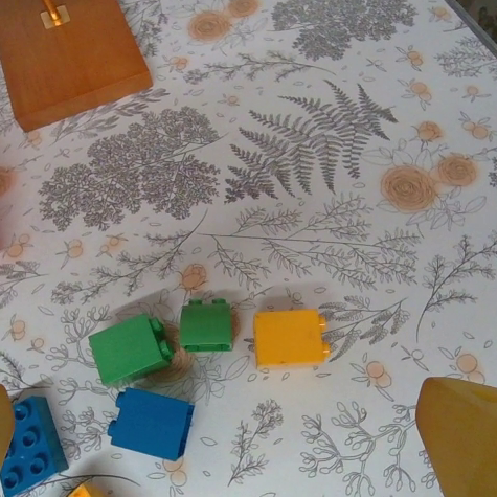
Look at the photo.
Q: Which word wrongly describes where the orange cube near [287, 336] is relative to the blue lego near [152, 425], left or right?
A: left
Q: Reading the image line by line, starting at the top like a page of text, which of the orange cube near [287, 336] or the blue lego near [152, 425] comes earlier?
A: the orange cube
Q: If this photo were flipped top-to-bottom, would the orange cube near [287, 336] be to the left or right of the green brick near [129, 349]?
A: right
